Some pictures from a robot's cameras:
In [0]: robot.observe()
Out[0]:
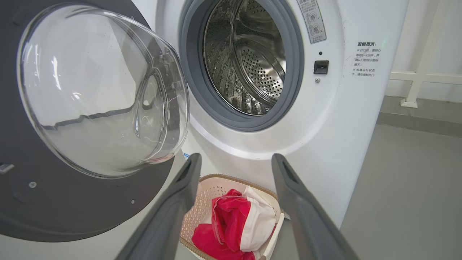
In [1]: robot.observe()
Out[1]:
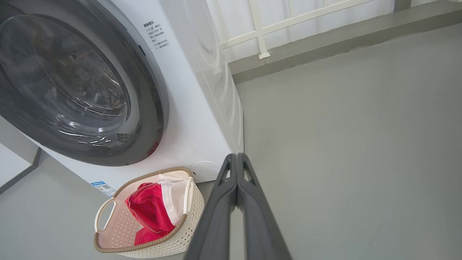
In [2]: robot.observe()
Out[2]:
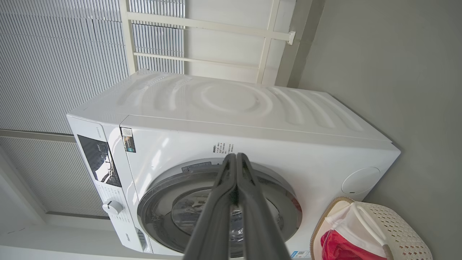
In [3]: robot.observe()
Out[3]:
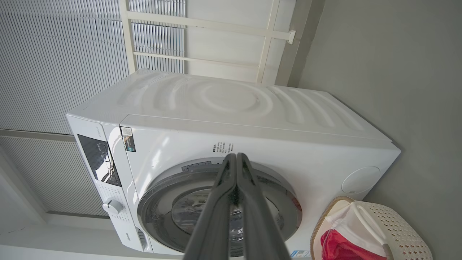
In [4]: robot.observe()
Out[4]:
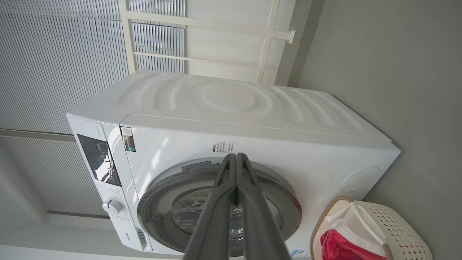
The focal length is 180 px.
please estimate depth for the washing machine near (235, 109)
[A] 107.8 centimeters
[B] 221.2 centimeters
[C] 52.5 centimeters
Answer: C
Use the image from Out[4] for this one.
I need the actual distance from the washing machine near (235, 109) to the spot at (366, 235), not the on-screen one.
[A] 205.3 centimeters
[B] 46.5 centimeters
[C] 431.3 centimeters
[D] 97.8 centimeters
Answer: B
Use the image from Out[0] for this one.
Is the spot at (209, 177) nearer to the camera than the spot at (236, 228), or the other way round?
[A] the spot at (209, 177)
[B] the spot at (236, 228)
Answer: B
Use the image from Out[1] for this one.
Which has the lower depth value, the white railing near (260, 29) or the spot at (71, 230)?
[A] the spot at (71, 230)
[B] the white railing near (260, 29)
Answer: A
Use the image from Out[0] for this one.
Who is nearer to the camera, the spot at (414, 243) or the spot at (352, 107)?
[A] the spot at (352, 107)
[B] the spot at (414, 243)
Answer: A
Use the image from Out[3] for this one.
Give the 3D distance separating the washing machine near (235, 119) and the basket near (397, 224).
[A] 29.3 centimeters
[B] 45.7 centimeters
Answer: B
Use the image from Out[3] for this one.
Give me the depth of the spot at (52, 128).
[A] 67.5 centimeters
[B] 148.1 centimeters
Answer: B
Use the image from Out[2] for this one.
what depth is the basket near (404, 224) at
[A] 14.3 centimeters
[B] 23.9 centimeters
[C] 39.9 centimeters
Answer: C
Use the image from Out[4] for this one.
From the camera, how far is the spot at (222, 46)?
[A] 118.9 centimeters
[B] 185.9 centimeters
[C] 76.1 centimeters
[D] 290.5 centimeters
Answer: A
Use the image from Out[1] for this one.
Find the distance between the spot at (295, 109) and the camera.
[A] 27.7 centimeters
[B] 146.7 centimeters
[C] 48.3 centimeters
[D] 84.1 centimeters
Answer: D
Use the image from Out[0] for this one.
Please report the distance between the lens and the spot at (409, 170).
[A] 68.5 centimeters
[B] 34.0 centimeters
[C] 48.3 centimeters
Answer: A
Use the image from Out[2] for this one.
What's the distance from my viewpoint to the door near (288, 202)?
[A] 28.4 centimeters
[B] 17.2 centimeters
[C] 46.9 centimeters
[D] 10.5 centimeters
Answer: C
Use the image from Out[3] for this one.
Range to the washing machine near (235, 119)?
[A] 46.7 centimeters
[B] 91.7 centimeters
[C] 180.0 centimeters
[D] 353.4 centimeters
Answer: A
